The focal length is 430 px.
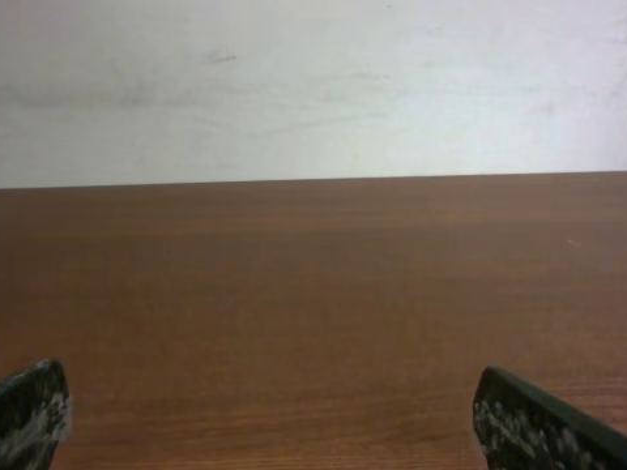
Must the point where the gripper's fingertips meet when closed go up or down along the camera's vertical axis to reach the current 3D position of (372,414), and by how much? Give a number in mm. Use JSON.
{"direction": "down", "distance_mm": 87}

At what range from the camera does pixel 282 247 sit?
469 millimetres

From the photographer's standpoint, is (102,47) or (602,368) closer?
(602,368)

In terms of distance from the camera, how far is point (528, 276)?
0.44 meters

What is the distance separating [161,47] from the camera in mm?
518

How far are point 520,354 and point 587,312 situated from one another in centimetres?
9.6

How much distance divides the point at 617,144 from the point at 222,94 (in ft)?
1.91

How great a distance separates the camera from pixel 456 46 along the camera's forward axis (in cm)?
56.2

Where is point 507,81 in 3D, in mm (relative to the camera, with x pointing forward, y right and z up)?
(594, 261, 208)

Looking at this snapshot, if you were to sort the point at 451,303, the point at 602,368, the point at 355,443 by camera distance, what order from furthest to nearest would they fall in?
1. the point at 451,303
2. the point at 602,368
3. the point at 355,443

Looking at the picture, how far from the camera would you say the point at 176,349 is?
1.089ft

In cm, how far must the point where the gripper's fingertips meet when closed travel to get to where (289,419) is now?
20.8

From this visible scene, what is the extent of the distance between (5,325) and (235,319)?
0.657 ft

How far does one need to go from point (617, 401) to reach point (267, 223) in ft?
1.18

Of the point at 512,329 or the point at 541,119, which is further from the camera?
the point at 541,119

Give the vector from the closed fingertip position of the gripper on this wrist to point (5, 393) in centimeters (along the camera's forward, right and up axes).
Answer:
(-2.5, -4.6, 0.6)

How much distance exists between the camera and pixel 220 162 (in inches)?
23.76

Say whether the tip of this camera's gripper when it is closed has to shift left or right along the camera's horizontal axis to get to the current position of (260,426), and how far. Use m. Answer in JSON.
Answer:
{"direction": "left", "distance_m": 0.026}

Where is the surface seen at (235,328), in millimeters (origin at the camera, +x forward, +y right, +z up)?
(354, -66, -79)

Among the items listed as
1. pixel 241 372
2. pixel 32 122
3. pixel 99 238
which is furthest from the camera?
pixel 32 122

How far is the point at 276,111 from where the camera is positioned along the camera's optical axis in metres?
0.58

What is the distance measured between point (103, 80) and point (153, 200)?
0.17 metres

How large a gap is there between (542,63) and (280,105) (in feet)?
1.16

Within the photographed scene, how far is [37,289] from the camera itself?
390mm

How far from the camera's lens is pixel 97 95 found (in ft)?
1.76

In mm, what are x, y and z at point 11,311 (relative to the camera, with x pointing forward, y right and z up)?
(360, -274, -69)

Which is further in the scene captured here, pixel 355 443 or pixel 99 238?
pixel 99 238
